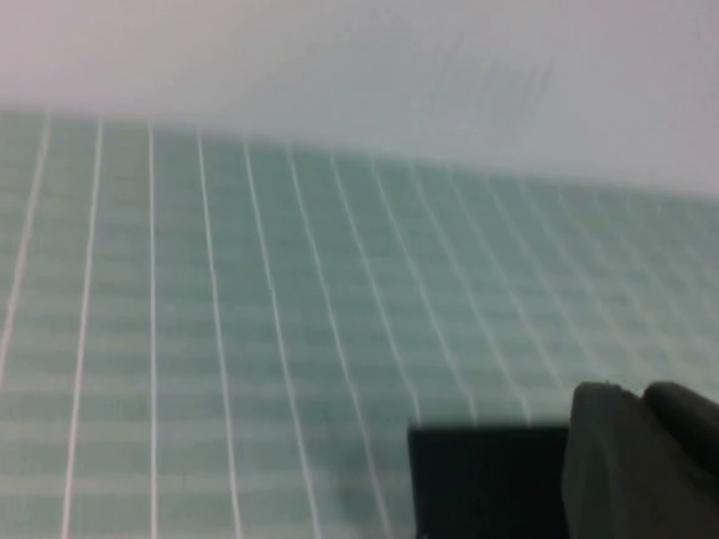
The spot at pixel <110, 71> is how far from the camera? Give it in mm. 693
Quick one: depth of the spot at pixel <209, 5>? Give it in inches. 26.2
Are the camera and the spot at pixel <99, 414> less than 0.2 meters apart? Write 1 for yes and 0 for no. 0
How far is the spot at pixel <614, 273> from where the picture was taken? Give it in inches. 28.9
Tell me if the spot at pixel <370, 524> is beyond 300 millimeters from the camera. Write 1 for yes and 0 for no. 1
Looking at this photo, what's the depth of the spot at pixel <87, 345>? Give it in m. 0.500
